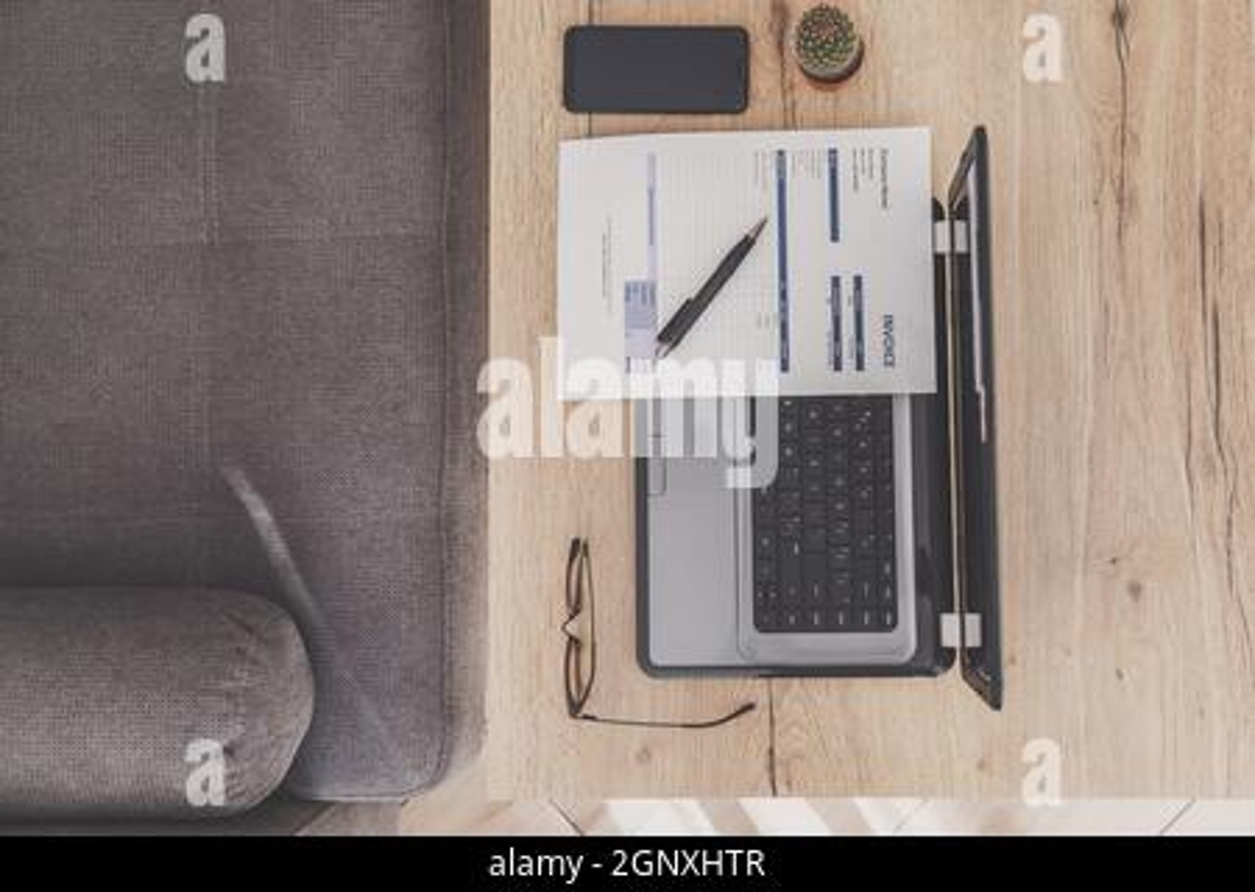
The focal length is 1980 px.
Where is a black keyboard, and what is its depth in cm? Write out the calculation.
Position in the image: (829, 522)
Endpoints: (818, 634), (840, 397)
Size in the image = √((840 - 818)² + (634 - 397)²) = 238 px
Actual size ≈ 18.1 cm
Distance = focal length · actual size / size in the image = 1980 · 18.1 / 238 = 150.6 cm
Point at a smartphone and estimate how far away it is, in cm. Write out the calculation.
Position in the image: (656, 71)
Endpoints: (567, 71), (748, 71)
Size in the image = 748 - 567 = 181 px
Actual size ≈ 14.1 cm
Distance = focal length · actual size / size in the image = 1980 · 14.1 / 181 = 154.2 cm
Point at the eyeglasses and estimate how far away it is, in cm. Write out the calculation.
Position in the image: (589, 650)
Endpoints: (567, 558), (662, 728)
Size in the image = √((662 - 567)² + (728 - 558)²) = 195 px
Actual size ≈ 15.0 cm
Distance = focal length · actual size / size in the image = 1980 · 15.0 / 195 = 152.3 cm
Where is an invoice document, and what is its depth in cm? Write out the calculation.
Position in the image: (790, 280)
Endpoints: (559, 255), (932, 263)
Size in the image = √((932 - 559)² + (263 - 255)²) = 373 px
Actual size ≈ 28.8 cm
Distance = focal length · actual size / size in the image = 1980 · 28.8 / 373 = 152.9 cm
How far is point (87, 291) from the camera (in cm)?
170.3
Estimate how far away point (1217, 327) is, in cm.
151.3
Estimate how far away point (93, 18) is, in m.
1.722
